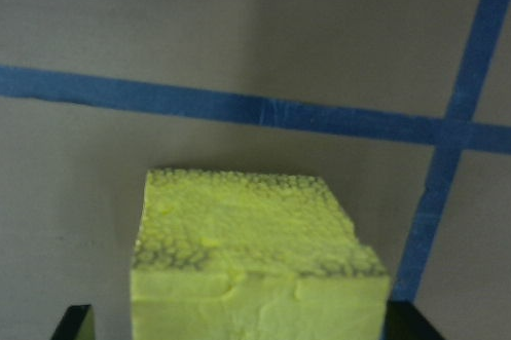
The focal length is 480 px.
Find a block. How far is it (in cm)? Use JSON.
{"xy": [260, 293], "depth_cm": 10.7}
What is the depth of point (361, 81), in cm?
15.3
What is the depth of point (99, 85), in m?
0.150
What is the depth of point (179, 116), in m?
0.154
